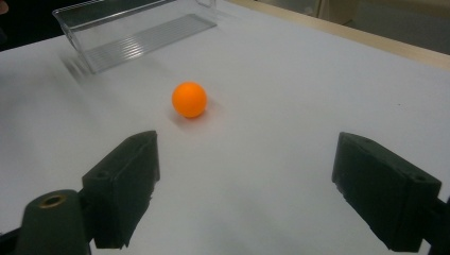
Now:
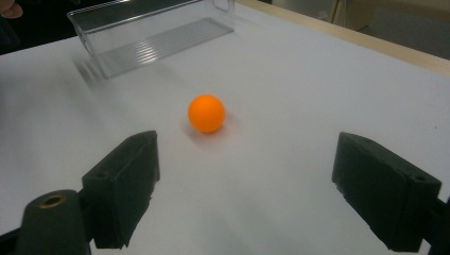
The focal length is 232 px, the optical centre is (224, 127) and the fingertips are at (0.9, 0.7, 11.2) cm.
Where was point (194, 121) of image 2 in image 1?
[178, 107]
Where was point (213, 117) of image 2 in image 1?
[197, 103]
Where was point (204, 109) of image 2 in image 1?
[187, 96]
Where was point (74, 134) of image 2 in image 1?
[66, 126]
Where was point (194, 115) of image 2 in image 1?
[178, 101]
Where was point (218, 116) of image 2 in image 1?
[201, 102]
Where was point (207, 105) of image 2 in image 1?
[190, 92]
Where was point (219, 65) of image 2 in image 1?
[202, 57]
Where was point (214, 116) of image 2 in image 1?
[198, 102]
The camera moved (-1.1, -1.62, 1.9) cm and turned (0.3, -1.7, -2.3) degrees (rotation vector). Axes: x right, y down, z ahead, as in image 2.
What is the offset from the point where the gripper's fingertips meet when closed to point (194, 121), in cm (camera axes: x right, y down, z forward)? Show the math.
Same point in image 1: (178, 107)
Lens distortion: small, but the point shifts too little to triangulate reliably
Depth by eye: about 24.1 cm
Right of the camera = (x - centre x) * depth / focal length = (194 - 224) * 24.1 / 232 = -3.1 cm
Down from the camera = (y - centre y) * depth / focal length = (121 - 127) * 24.1 / 232 = -0.6 cm
From the fingertips = (right, down, depth) - fingertips = (-3.1, -0.6, 24.1) - (0.9, 0.7, 11.2) = (-4.0, -1.3, 12.9) cm
Is that point where the fingertips would close? no
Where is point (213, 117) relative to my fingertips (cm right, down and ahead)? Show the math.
Same point in image 1: (197, 103)
Lens distortion: small
Corrected for the turn = (197, 103) rotated by (-0.3, 1.7, 2.3) degrees = (205, 103)
Shift in y = 103 - 117 = -14 px
Pixels from centre = 103 - 127 = -24 px
Depth = (focal length * move down - pixels from centre * move ahead) / shift = (232 * (-1.62) - (-24) * 1.9) / (-14) = (-375.84 - (-45.6)) / (-14) = -330.24 / (-14) = 23.6 cm
Right of the camera = (x - centre x) * depth / focal length = (213 - 224) * 23.6 / 232 = -1.1 cm
Down from the camera = (y - centre y) * depth / focal length = (117 - 127) * 23.6 / 232 = -1.0 cm
From the fingertips = (right, down, depth) - fingertips = (-1.1, -1.0, 23.6) - (0.9, 0.7, 11.2) = (-2.0, -1.7, 12.4) cm
Is that point where the fingertips would close? no
